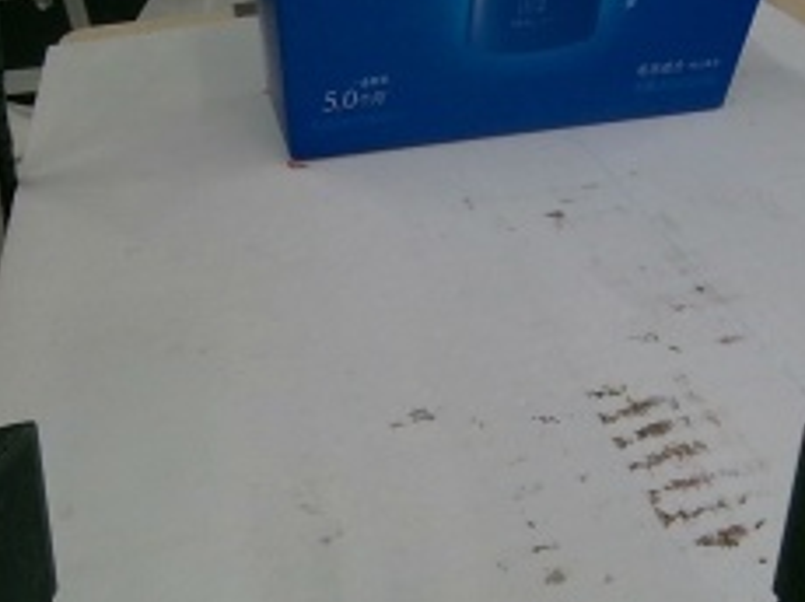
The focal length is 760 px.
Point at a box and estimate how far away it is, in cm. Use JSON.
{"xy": [421, 64], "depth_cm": 37.4}
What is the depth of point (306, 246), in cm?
34.7
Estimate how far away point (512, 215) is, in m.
0.357
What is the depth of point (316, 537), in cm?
23.7
